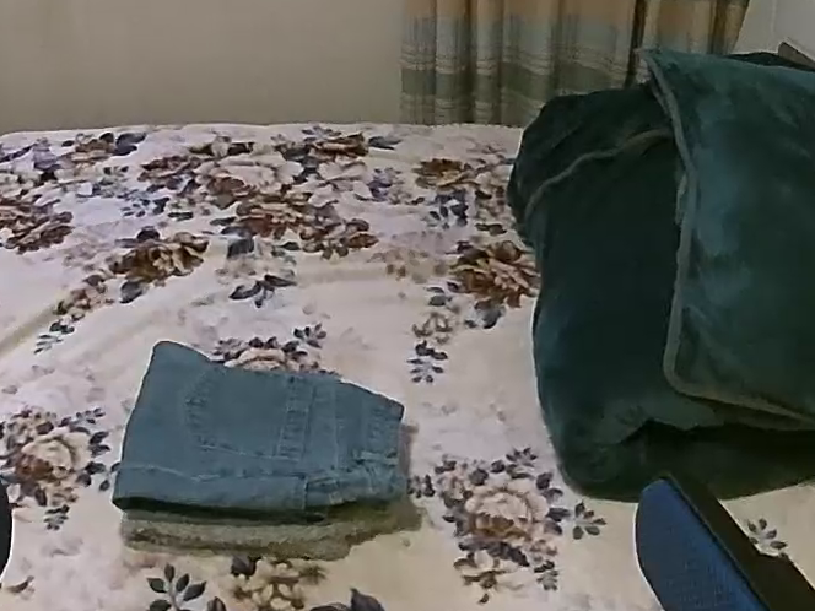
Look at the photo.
Looking at this photo directly, which side of the picture is the grey garment at (235, 444) on, right or left?
a) right
b) left
b
If this photo were flipped horizontally, which side would the grey garment at (235, 444) be on, left or right?
a) right
b) left
a
